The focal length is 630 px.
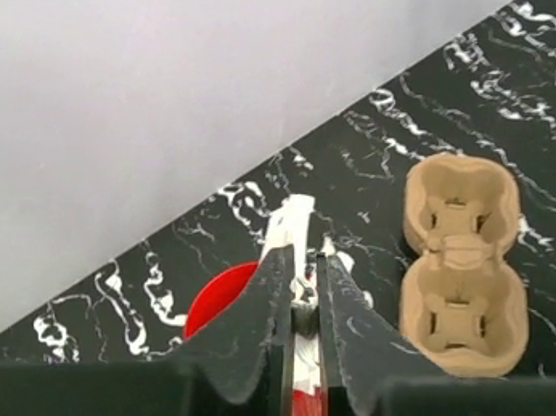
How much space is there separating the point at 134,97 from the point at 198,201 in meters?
0.185

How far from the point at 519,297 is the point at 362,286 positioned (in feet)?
1.511

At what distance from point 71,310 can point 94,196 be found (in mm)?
131

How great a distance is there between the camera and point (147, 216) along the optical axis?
660mm

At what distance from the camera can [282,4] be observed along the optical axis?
1.878ft

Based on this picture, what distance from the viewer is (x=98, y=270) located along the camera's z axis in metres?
0.668

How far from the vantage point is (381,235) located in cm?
65.5

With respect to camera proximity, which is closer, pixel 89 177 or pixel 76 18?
pixel 76 18

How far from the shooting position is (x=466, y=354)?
20.15 inches

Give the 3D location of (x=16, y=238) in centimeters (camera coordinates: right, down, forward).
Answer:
(-23.0, 2.7, 56.8)

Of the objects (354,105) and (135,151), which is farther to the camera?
(354,105)

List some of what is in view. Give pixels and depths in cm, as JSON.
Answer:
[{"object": "cup carrier", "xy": [458, 265], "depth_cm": 55.2}]

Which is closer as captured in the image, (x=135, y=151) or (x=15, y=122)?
(x=15, y=122)

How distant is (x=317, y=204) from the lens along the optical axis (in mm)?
684

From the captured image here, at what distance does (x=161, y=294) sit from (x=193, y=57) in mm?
243

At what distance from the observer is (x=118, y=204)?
621mm

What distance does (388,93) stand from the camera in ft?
2.503

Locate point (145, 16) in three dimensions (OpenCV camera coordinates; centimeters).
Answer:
(-10.3, -14.9, 49.1)
